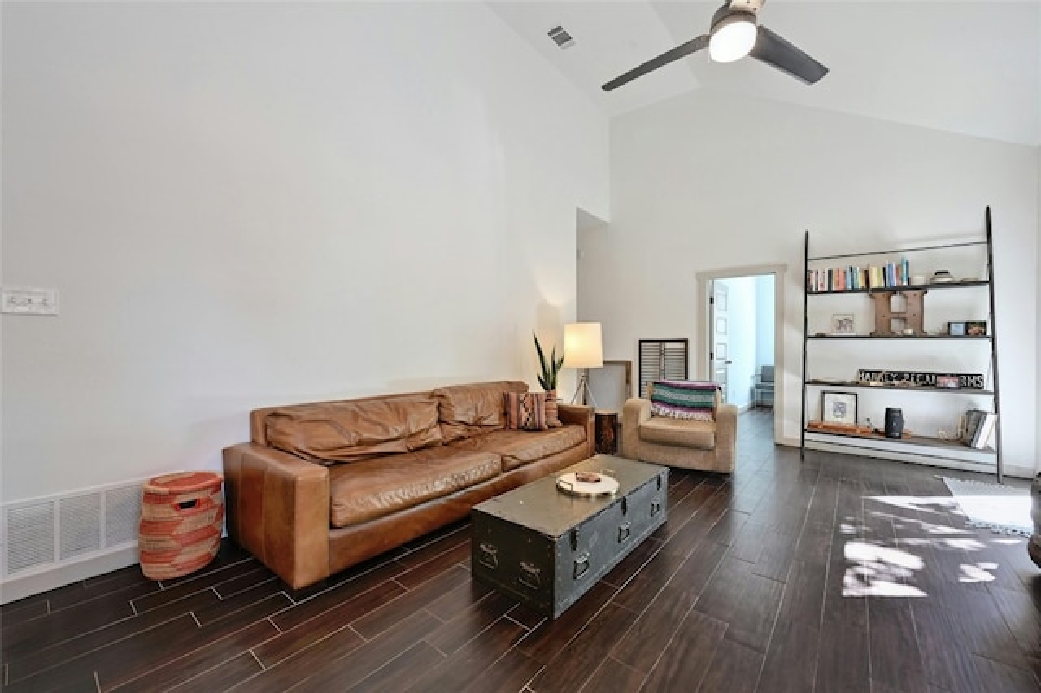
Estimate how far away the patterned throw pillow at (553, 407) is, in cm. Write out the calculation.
Edges: (549, 391), (554, 427)
True size ≈ 34.9 cm
Size in pixels = √((554 - 549)² + (427 - 391)²) = 36 px
Focal length ≈ 410 px
Distance from the camera = focal length · true size / size in pixels = 410 · 34.9 / 36 = 397.5 cm
